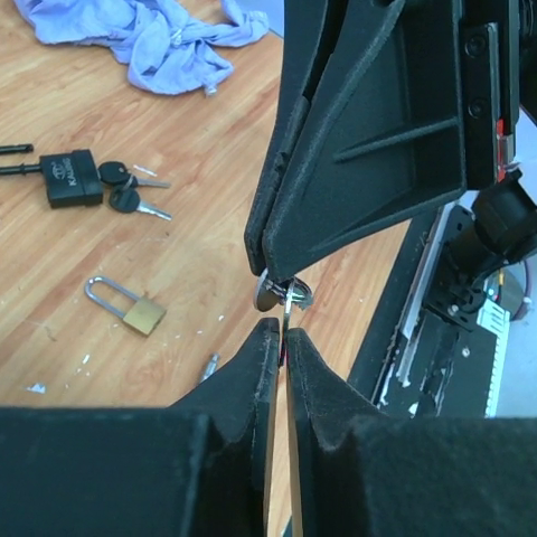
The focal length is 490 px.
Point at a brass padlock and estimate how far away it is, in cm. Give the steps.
Location: (144, 313)
Edge pixels: (86, 282), (158, 323)
Span in the image = sqrt((158 - 86)^2 + (323 - 282)^2) = 83 px
Physical span ≈ 7.5 cm
Distance = focal length * physical span / span in the image = 490 * 7.5 / 83 = 44.3 cm
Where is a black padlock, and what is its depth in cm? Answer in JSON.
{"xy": [68, 170], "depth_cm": 45.6}
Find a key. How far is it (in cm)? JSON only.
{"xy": [125, 198], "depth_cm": 48.2}
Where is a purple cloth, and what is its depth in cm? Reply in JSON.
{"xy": [158, 39], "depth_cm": 59.7}
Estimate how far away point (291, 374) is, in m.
0.100
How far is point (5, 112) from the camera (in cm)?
49.6
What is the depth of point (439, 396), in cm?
50.8
